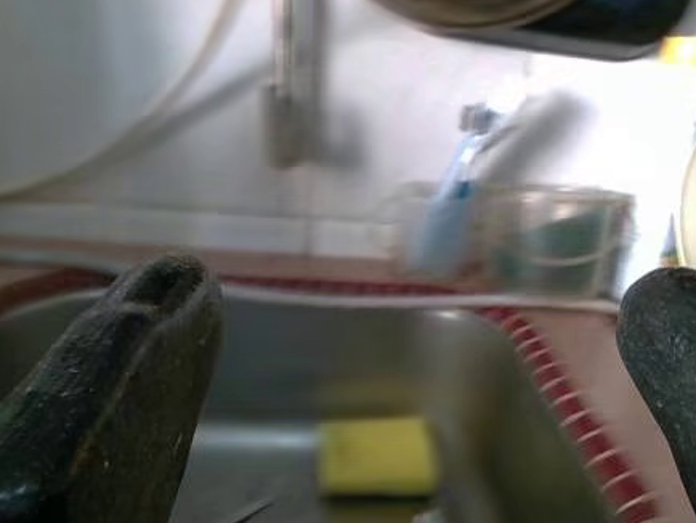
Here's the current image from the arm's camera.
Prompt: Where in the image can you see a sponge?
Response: <377, 456>

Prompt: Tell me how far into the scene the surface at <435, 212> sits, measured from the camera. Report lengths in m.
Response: Approximately 0.556 metres.

